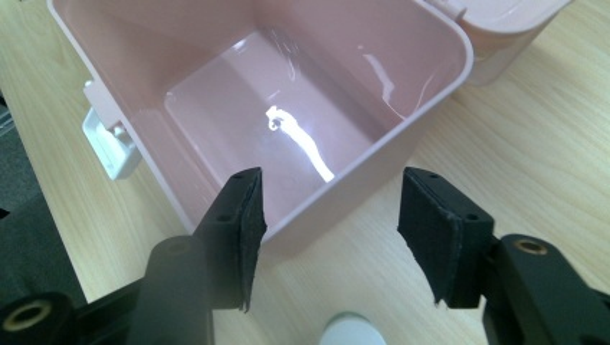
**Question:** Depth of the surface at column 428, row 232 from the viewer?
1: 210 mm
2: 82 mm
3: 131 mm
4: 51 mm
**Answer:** 2

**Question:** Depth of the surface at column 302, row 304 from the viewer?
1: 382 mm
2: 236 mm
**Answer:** 2

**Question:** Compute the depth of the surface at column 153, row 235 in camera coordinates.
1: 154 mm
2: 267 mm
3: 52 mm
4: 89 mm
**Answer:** 2

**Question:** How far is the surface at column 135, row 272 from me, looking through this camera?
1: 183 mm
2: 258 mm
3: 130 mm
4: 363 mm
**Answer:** 2

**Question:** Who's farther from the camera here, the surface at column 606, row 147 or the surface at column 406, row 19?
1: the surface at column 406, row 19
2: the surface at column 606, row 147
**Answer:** 2

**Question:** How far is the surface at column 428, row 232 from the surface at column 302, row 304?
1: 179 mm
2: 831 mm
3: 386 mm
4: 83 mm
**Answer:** 1

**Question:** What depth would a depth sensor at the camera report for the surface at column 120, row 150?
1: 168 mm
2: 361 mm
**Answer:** 1

